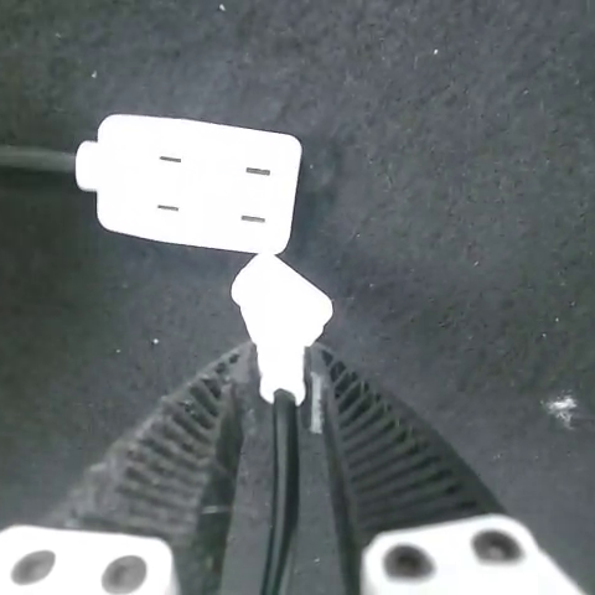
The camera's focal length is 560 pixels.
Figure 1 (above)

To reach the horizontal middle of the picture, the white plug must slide right.
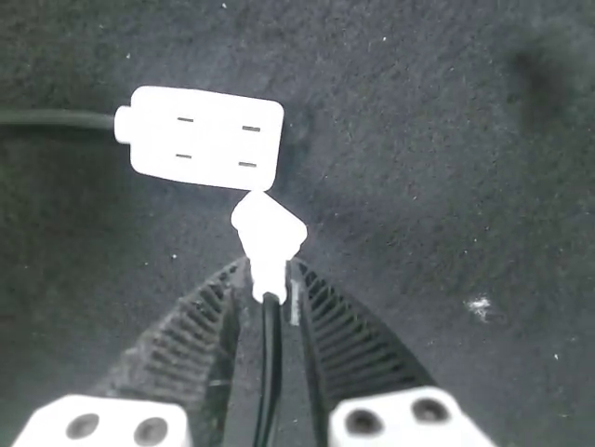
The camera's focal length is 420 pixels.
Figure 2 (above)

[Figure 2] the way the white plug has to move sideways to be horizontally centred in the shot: right.
